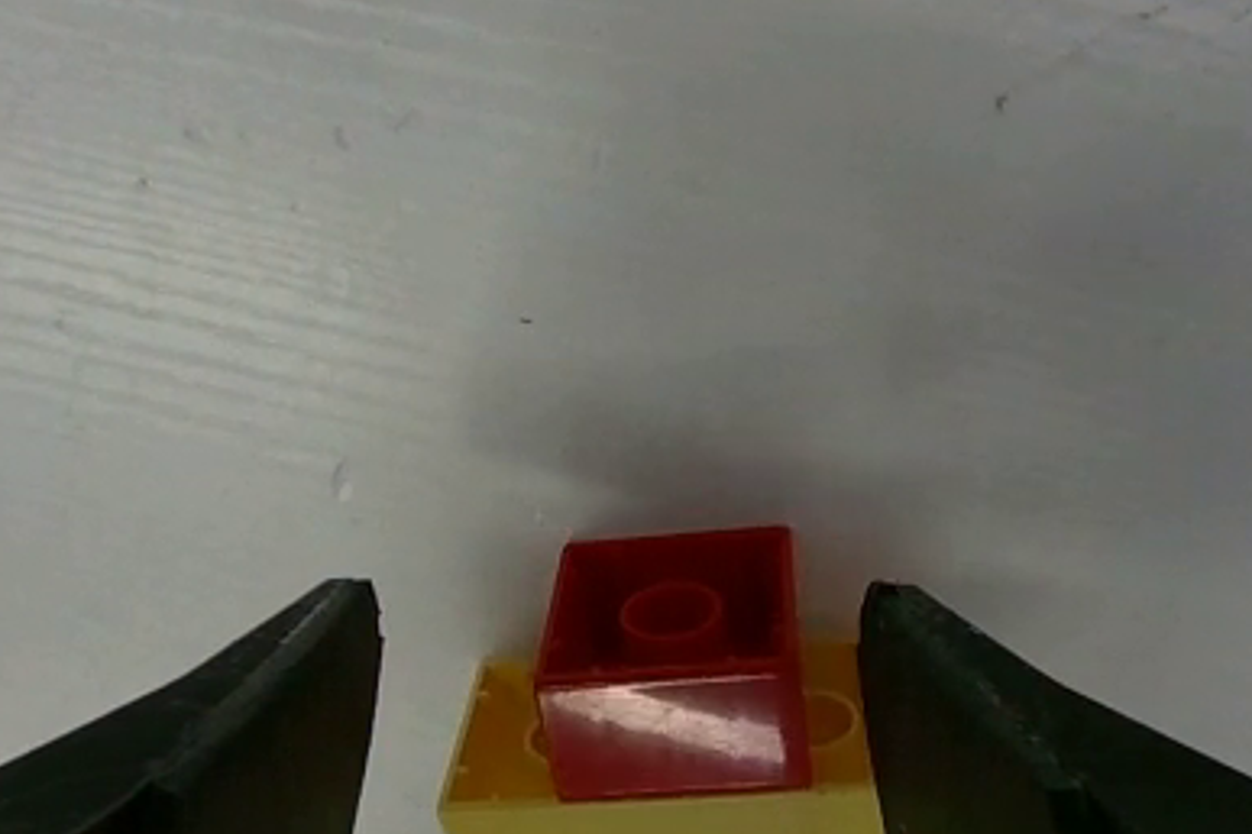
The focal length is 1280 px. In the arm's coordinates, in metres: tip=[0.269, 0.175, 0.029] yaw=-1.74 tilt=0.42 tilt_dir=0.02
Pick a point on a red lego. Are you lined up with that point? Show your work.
Red lego: pixel (671, 661)
Spot straight below the gripper: (633, 497)
Offset right in the image ≈ 0.007 m
Offset up in the image ≈ -0.008 m
Image right, in the arm's axes = (cos(yaw), sin(yaw)) = (cos(-1.74), sin(-1.74)) = (-0.168, -0.986)
Image up, in the arm's axes = (-sin(yaw), cos(yaw)) = (0.986, -0.168)
Move = offset right × image right + offset up × image up = 0.007 × (-0.168, -0.986) + (-0.008) × (0.986, -0.168) = (-0.009, -0.006) m
New position = tip + move = (0.269, 0.175) + (-0.009, -0.006) = (0.260, 0.169) m
Length of the move = √((-0.009)² + (-0.006)²) = 0.011 m
Lined up (within 0.02 m)? 0.011 < 0.02, so yes
